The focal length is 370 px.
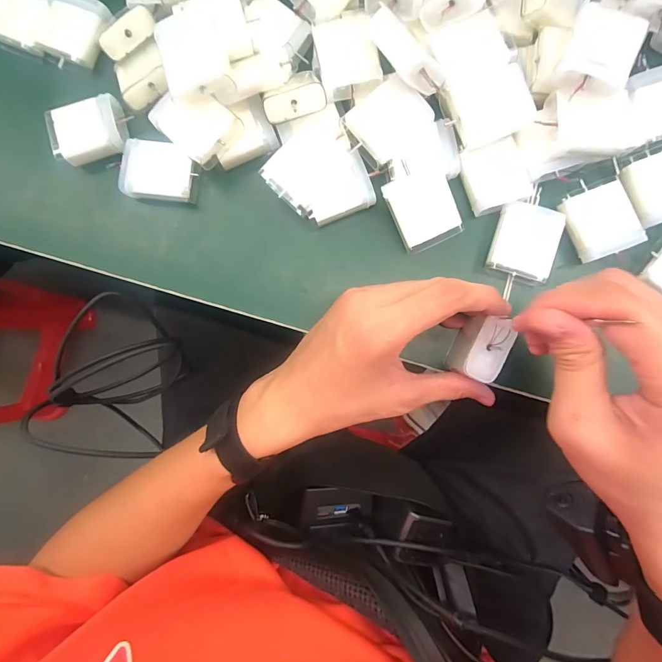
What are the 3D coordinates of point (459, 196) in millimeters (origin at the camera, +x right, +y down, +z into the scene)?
(96, -102, 271)

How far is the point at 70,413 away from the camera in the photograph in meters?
1.091

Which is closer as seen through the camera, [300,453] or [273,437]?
[273,437]

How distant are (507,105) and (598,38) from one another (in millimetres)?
60

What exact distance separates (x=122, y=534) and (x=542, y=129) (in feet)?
1.399

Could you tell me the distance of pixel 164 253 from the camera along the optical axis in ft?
0.924

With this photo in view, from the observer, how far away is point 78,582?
0.294m

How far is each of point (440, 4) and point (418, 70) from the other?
59 mm

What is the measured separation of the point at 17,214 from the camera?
28.6 centimetres

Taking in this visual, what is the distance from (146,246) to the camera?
0.282m

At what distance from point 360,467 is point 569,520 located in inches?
9.01

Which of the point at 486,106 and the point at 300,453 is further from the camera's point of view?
the point at 300,453

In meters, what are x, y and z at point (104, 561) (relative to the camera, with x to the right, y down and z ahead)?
(-0.172, 0.173, 0.295)

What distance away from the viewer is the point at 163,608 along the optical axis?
0.260 m

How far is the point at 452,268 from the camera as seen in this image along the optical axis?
0.273 metres

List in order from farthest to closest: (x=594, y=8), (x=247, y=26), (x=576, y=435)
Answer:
(x=247, y=26) → (x=594, y=8) → (x=576, y=435)

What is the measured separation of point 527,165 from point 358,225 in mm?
126

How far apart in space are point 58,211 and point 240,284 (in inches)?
6.22

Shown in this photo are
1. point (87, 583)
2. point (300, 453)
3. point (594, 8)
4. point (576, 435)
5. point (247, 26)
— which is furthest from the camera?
point (300, 453)

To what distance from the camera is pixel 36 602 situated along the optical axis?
0.877 feet

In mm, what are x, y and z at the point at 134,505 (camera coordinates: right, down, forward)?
(-148, 130, 289)

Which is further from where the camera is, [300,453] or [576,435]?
[300,453]

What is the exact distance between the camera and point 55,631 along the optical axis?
0.252 metres
